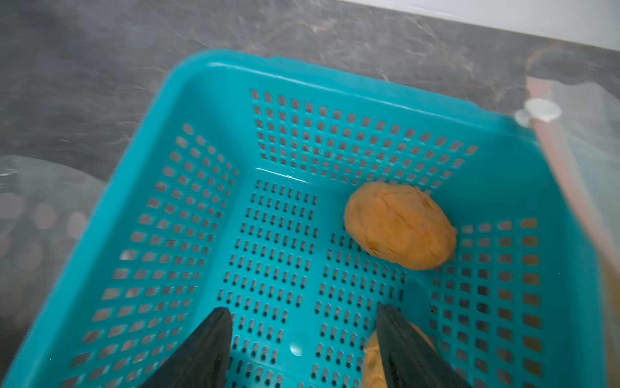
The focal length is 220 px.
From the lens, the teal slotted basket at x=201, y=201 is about 0.18 m away.
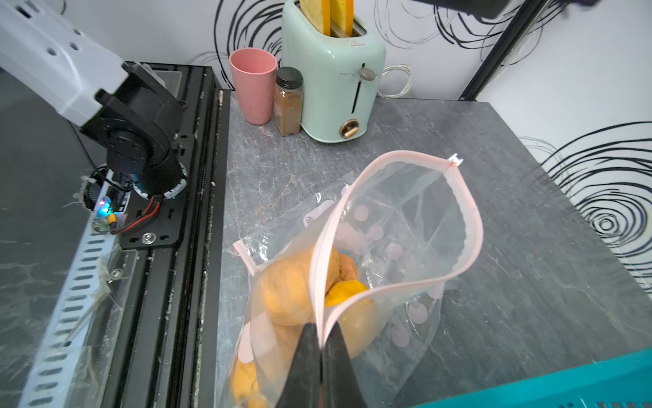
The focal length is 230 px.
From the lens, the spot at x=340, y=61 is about 0.33 m away.
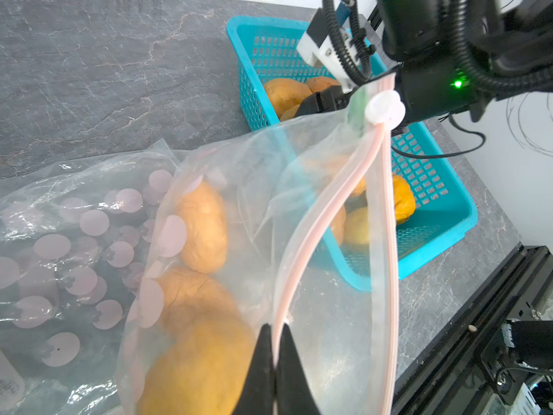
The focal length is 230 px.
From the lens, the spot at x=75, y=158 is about 0.25 m away.
